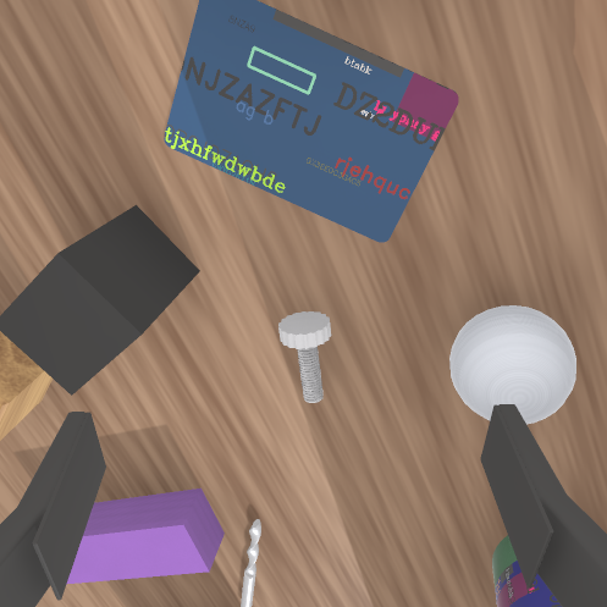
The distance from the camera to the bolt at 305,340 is 20.1 cm.
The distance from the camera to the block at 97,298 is 17.1 cm.
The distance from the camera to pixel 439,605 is 27.3 cm.
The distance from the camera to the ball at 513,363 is 17.0 cm.
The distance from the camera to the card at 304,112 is 18.5 cm.
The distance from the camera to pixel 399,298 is 20.8 cm.
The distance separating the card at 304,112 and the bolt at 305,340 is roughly 7.7 cm.
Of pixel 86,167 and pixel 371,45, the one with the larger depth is pixel 86,167.
